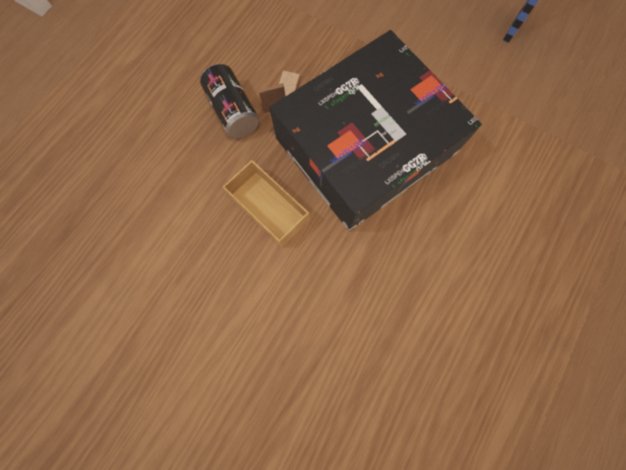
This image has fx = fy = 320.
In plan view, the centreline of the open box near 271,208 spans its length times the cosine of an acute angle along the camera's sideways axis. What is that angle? 44°.
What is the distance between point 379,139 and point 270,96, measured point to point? 22.5 centimetres.
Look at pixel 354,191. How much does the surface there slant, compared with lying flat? 0°.
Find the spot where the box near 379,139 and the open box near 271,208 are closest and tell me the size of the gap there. 4.4 centimetres.
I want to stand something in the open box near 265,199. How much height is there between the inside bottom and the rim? 4.3 centimetres.
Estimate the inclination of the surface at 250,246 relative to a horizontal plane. 0°.
